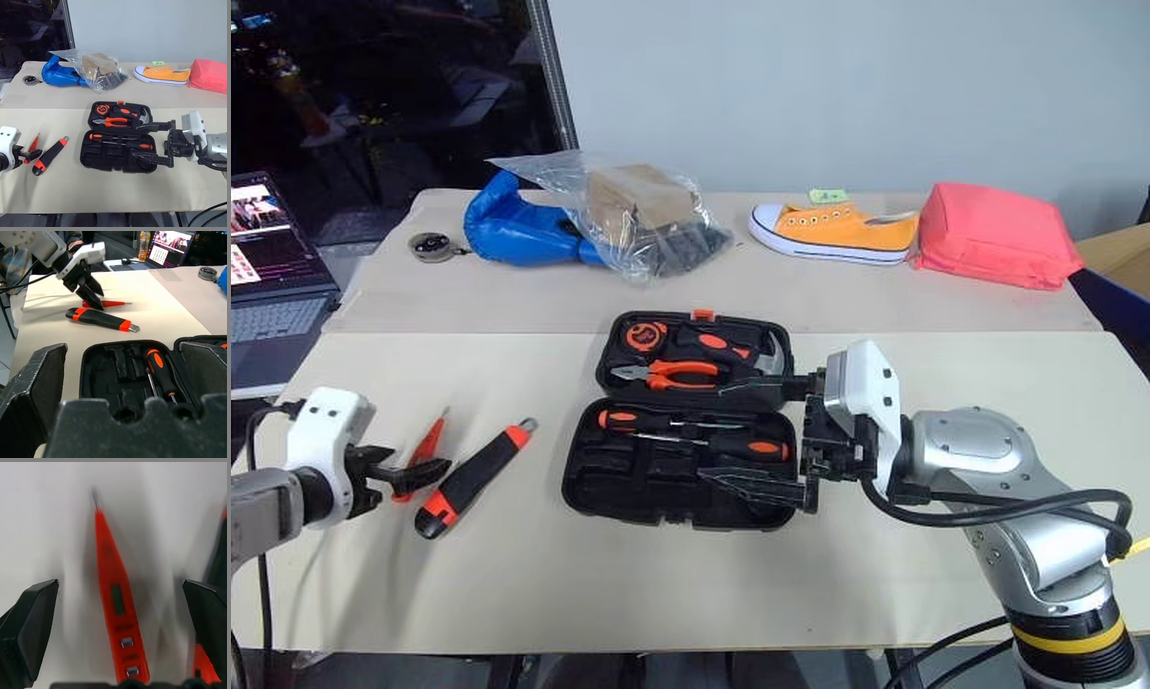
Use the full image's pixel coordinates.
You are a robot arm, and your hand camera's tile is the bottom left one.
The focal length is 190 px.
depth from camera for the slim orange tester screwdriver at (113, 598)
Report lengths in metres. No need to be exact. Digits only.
0.10

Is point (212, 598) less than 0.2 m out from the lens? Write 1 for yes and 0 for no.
1

